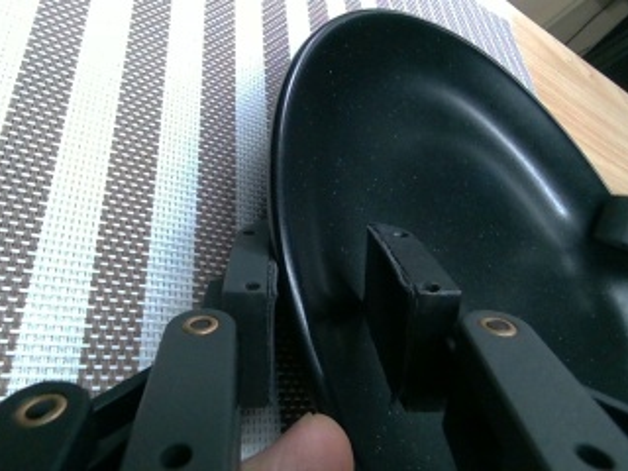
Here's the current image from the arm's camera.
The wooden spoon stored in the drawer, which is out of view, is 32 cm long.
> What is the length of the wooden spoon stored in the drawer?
The wooden spoon is 32 cm long.
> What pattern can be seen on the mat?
The mat has a woven pattern of alternating light and dark stripes.
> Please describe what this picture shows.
A dark gripper holds the rim of a glossy black dish above a woven mat on a wooden surface, with a fingertip visible at the bottom edge.
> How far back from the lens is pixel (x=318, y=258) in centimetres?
10.5 centimeters
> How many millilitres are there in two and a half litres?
2,500 millilitres
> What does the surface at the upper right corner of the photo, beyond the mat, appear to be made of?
It appears to be made of light-coloured wood.
